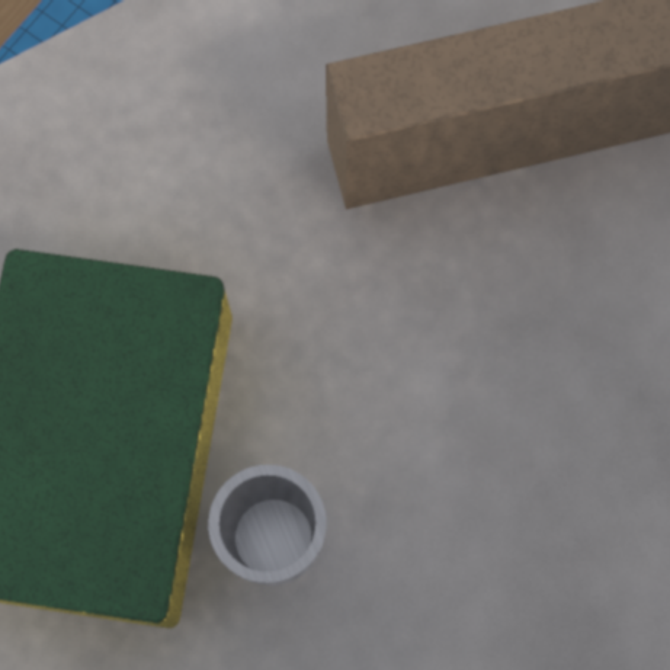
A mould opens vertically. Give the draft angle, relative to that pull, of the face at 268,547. About 90 degrees
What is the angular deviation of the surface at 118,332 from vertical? About 90 degrees
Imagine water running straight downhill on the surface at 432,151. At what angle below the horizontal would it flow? About 90 degrees
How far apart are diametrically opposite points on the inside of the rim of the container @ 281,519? About 3.1 cm
